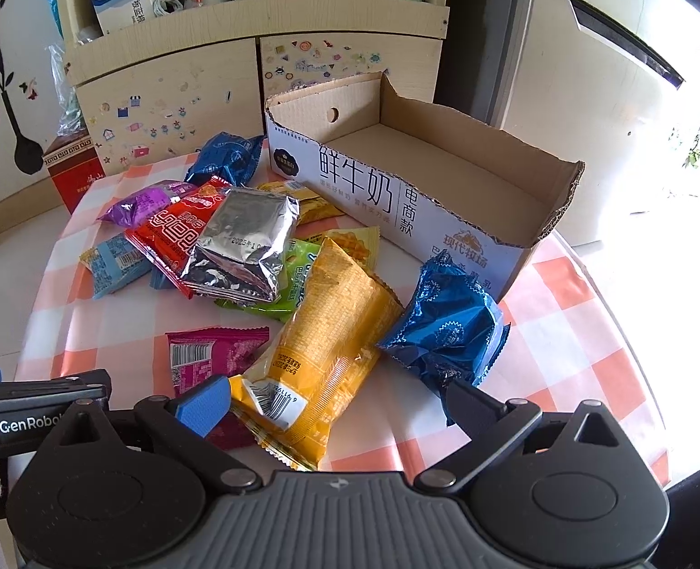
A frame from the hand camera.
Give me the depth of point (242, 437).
175 mm
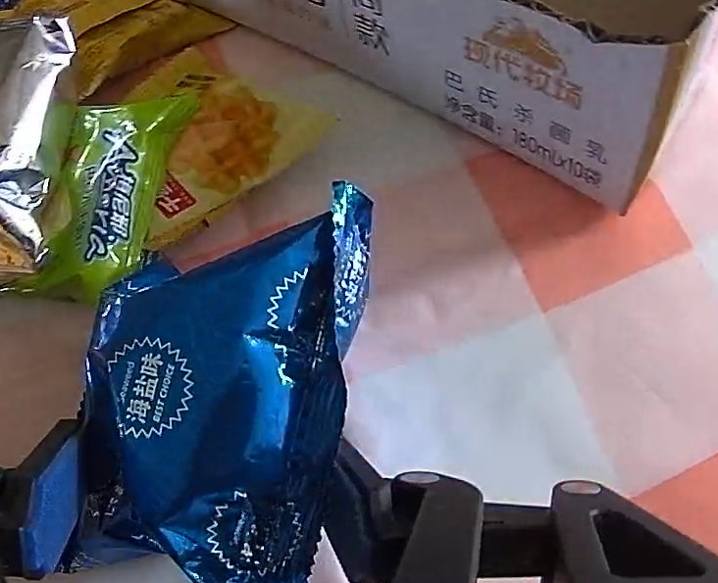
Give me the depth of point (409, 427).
186 mm
